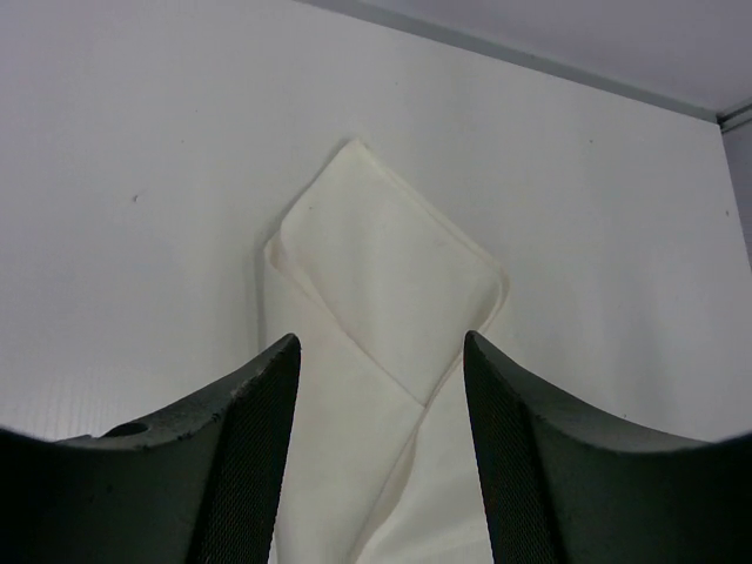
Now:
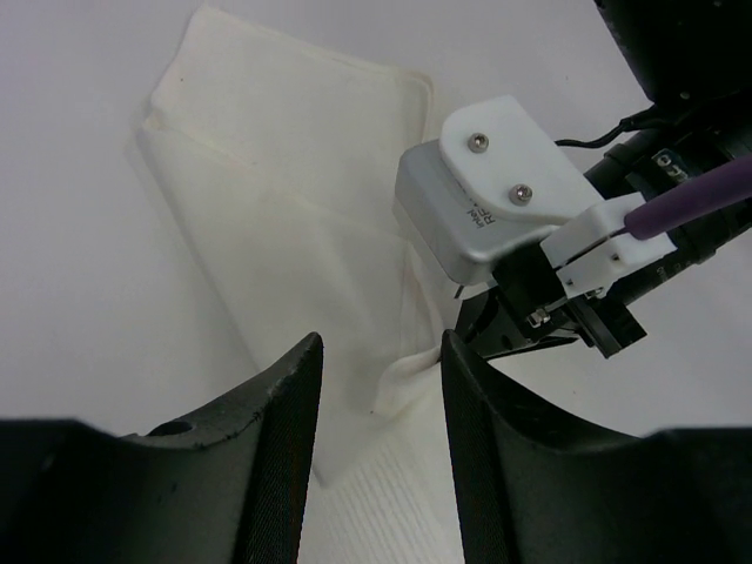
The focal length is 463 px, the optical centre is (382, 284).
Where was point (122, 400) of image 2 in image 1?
hidden
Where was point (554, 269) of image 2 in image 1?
moved
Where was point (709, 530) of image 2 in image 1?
on the gripper
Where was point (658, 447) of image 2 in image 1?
on the gripper
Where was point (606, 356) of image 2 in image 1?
out of view
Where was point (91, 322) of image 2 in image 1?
hidden
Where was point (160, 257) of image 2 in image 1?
hidden
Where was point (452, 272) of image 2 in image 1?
moved
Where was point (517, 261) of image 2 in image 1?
moved
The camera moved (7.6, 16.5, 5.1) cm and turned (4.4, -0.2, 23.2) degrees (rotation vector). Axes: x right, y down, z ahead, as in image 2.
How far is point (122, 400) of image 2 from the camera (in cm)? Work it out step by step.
In image 1: hidden, so can't triangulate
Estimated depth ≈ 23.1 cm
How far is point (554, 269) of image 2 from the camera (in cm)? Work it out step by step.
In image 1: it moved, so can't triangulate
Estimated depth ≈ 11.6 cm
